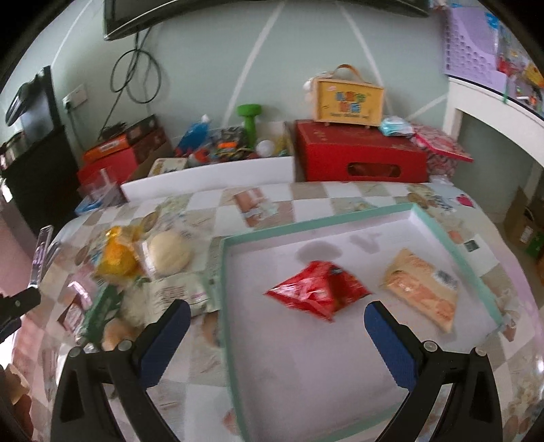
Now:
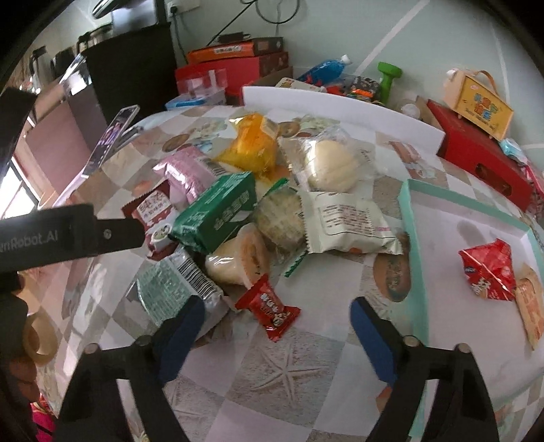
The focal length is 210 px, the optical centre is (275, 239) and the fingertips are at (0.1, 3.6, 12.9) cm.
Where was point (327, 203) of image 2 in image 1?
[156, 289]
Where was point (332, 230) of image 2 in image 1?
[158, 309]
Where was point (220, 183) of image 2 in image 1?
[97, 295]
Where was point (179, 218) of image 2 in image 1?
[83, 323]
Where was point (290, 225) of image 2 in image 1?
[138, 312]
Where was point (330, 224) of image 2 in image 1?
[157, 306]
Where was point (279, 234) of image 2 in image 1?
[133, 319]
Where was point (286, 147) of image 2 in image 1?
[136, 248]
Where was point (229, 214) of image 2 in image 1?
[102, 316]
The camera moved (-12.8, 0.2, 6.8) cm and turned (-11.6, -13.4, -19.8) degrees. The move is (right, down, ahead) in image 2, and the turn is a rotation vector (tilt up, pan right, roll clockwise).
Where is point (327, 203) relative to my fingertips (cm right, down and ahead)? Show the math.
Same point in image 1: (156, 289)
Lens distortion: too large to triangulate
Depth by eye: about 16.4 cm
Right of the camera: about 4.2 cm
Down from the camera: about -2.9 cm
Offset = (right, down, depth) - fingertips = (4.2, -2.9, 16.4) - (0.1, 3.6, 12.9) = (4.1, -6.5, 3.5) cm
Between the fingers? no
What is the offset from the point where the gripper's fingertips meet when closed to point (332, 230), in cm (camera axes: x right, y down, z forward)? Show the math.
Same point in image 1: (158, 309)
Lens distortion: too large to triangulate
Depth by eye: about 14.9 cm
Right of the camera = (x - centre x) * depth / focal length = (332 - 275) * 14.9 / 210 = 4.0 cm
Down from the camera = (y - centre y) * depth / focal length = (230 - 239) * 14.9 / 210 = -0.6 cm
Offset = (right, down, depth) - fingertips = (4.0, -0.6, 14.9) - (0.1, 3.6, 12.9) = (3.9, -4.2, 2.0) cm
Between the fingers? no
